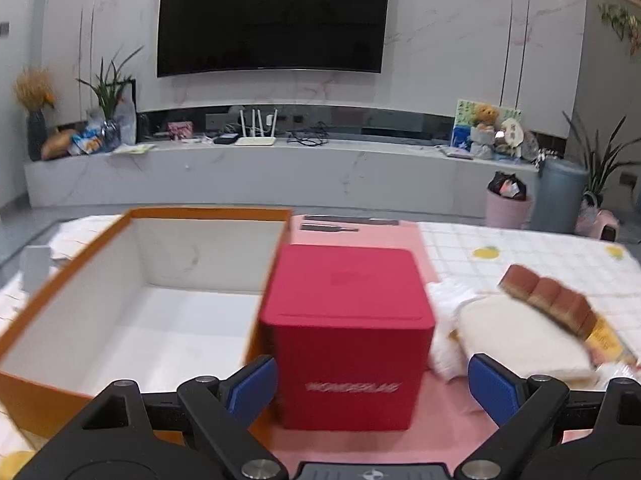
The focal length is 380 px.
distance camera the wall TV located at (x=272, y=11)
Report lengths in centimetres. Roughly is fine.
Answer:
148 cm or so.
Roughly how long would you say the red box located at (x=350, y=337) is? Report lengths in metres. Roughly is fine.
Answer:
Around 0.16 m long.
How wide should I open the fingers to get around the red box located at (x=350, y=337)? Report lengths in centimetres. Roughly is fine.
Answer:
Close to 11 cm.
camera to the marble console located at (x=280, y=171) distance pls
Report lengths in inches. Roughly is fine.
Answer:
Somewhere near 69 in.
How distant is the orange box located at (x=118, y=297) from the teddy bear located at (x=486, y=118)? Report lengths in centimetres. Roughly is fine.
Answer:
I get 191 cm.
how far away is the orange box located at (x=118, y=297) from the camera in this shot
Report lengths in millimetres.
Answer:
It's 373 mm away.
